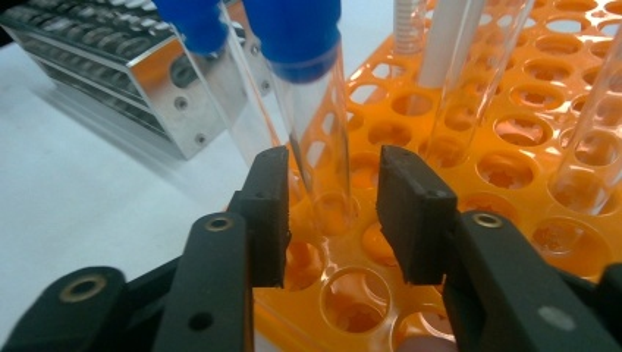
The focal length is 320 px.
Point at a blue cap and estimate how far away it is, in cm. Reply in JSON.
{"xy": [292, 24], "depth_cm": 4.9}
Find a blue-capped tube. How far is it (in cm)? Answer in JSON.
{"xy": [197, 18], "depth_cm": 7.5}
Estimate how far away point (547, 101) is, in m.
0.134
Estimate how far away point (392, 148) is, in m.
0.094
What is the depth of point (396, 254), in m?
0.082
